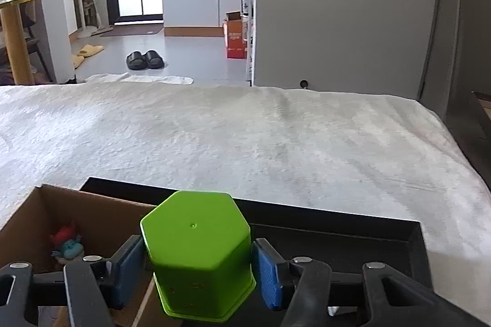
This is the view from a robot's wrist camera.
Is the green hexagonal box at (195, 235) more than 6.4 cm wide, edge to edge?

No.

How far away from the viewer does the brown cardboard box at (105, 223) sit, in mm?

291 mm.

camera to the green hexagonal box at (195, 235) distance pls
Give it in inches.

4.9 in.

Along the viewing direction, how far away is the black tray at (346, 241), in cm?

34.4 cm.

